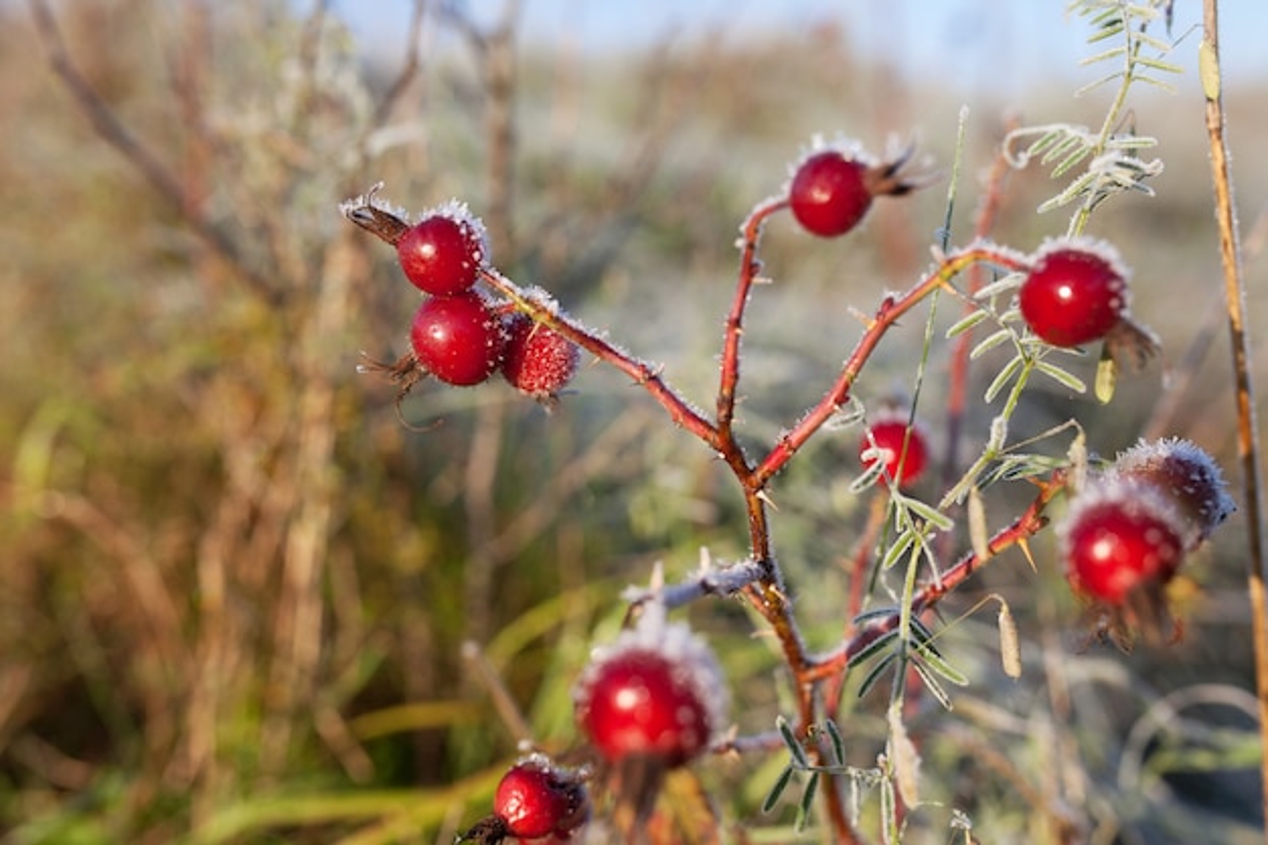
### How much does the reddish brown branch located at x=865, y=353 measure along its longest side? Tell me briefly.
Best guess, 3.4 cm.

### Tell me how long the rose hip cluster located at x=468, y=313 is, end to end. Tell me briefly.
Approximately 2.9 cm.

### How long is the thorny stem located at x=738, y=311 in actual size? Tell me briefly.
2.5 cm.

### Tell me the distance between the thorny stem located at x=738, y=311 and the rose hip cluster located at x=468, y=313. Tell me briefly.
2.9 cm or so.

